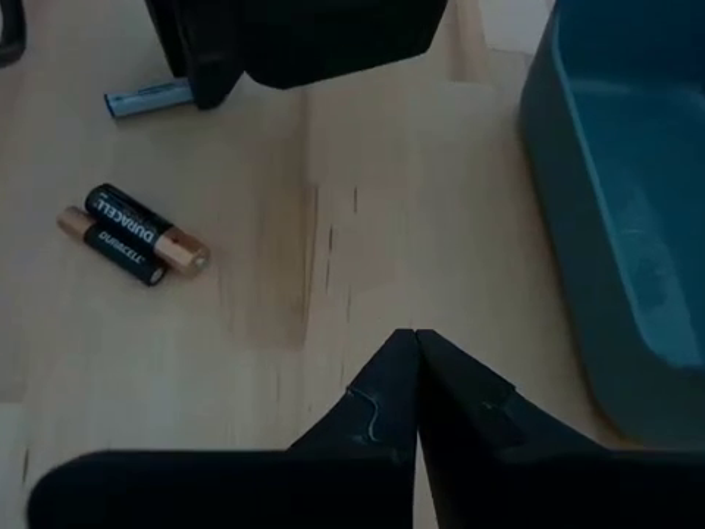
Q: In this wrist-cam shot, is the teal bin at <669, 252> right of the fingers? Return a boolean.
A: True
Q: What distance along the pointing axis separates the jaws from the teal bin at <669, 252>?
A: 10.7 cm.
